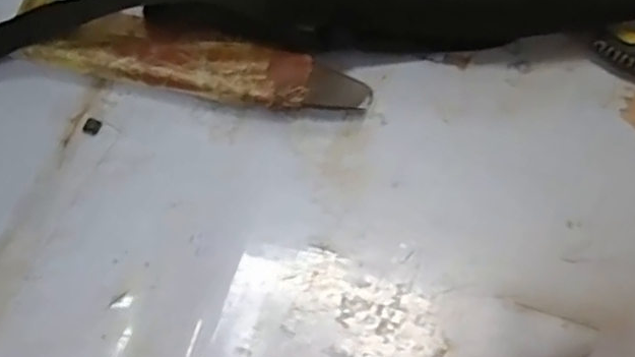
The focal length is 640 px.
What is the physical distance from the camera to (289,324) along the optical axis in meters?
0.28

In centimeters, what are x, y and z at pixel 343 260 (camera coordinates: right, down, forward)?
(1.2, 3.8, 29.9)

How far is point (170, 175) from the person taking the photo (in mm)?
310

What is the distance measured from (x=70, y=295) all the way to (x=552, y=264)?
8.74 inches

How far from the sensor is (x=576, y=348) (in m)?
0.29

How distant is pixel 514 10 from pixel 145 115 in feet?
0.63

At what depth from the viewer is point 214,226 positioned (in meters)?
0.30

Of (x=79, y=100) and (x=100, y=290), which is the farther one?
(x=79, y=100)

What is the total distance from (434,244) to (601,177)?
0.296ft

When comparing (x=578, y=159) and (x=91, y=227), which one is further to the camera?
(x=578, y=159)

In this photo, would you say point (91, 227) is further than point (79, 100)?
No

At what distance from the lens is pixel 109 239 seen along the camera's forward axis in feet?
0.96

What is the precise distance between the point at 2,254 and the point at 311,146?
0.16 m

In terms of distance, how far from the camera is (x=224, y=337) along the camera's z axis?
277 millimetres

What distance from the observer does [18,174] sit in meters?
0.30

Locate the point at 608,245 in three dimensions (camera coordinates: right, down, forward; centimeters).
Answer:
(13.2, 3.1, 31.1)

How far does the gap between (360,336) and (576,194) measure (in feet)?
0.42

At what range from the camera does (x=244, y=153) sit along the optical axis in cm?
31.8

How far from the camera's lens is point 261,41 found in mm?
328

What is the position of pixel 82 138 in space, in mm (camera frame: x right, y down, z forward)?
(-119, -20, 315)

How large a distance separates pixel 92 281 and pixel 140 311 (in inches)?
1.08
